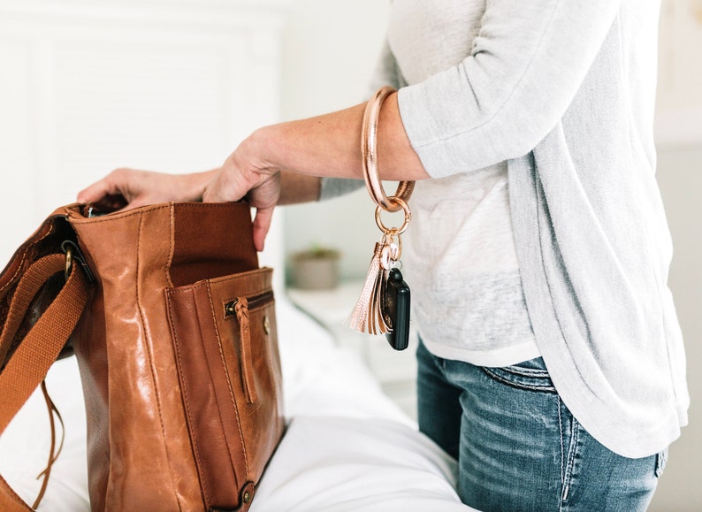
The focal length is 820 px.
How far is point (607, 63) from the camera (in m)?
0.601
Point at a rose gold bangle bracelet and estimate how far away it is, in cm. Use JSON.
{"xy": [373, 156], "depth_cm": 60.6}
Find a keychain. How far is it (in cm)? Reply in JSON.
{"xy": [387, 252], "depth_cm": 66.7}
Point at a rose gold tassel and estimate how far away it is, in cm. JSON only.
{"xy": [371, 298], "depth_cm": 67.0}
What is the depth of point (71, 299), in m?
0.618
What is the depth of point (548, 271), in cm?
62.9
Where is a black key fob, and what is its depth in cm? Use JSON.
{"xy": [397, 310], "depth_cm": 65.0}
